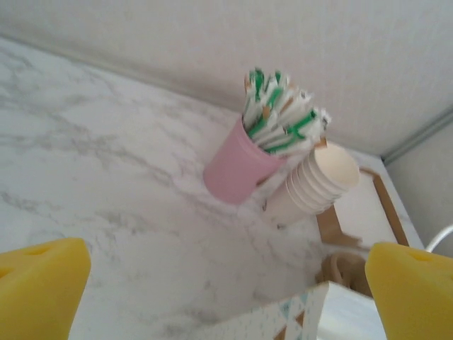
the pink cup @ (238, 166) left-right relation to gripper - Right
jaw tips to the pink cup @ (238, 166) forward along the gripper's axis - 33.6 cm
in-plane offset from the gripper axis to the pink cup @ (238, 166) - Right 1.4 cm / down 14.8 cm
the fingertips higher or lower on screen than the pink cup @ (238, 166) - Lower
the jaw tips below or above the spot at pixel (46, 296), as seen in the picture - Above
